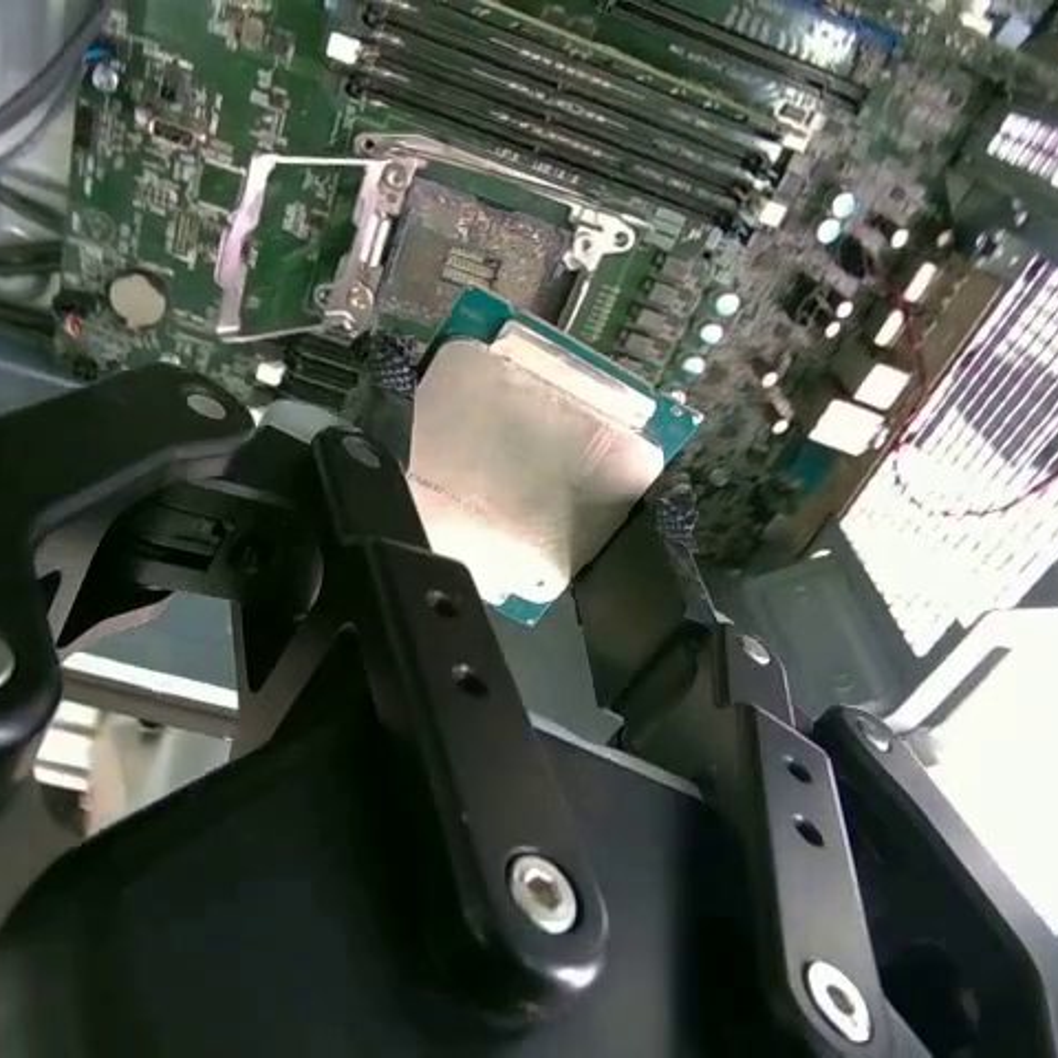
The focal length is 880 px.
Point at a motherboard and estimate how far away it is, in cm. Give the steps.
Pixel: (699, 186)
Endpoints: (65, 281), (915, 281)
Size in pixels = 915 − 65 = 850 px
Physical size ≈ 30.8 cm
Depth = focal length × physical size / size in pixels = 880 × 30.8 / 850 = 31.9 cm
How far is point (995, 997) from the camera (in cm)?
8.4
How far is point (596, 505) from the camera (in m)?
0.15
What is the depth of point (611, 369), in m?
0.14
